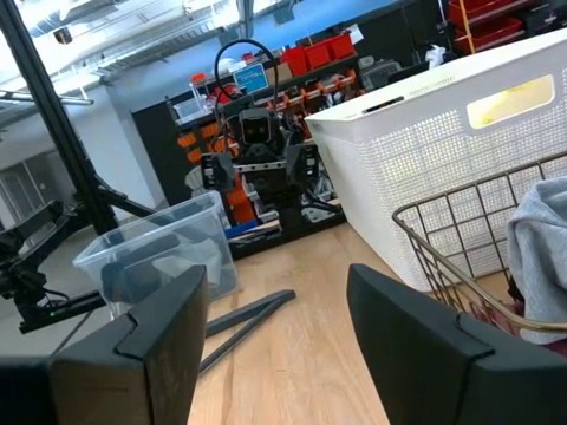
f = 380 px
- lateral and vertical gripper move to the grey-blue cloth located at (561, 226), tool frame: Right: 195 mm, down: 35 mm.
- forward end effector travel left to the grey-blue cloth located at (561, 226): 127 mm.
